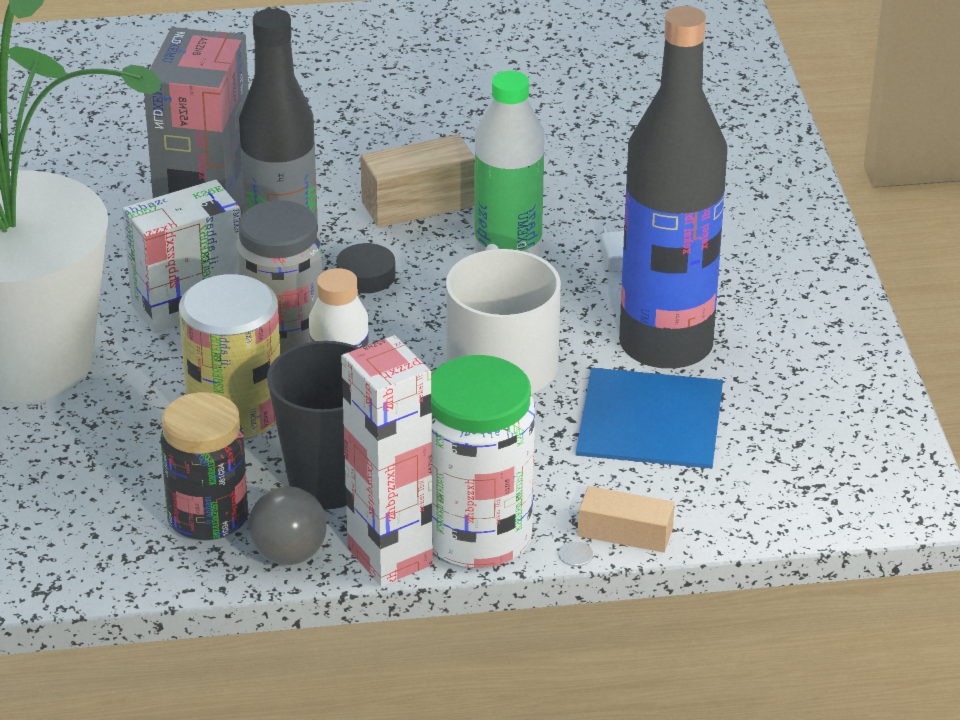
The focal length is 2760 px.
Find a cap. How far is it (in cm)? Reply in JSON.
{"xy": [368, 266], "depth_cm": 227.0}
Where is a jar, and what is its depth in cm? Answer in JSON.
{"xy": [481, 461], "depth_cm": 193.7}
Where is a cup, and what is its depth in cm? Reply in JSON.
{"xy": [312, 418], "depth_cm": 198.9}
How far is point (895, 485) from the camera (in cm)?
208.2
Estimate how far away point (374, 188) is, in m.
2.32
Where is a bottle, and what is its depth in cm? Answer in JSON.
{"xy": [276, 121], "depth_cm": 219.4}
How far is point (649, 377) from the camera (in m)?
2.18
